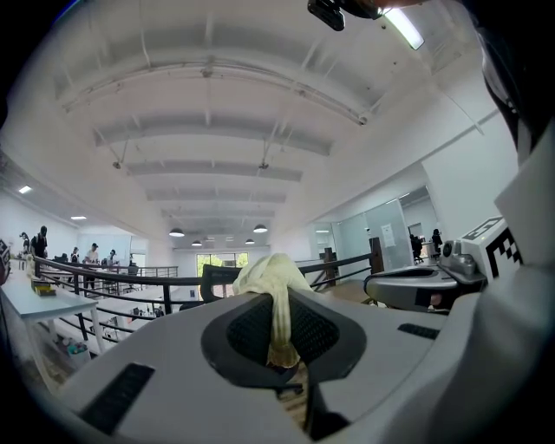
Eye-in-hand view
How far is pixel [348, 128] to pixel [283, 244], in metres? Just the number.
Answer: 4.717
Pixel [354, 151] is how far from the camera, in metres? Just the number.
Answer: 2.400
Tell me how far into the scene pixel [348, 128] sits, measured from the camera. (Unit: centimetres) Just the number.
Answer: 234.9
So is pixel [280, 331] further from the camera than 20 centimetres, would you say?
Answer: No.
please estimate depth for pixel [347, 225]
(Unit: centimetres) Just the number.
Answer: 489.0
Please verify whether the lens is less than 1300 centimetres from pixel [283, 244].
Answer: Yes.
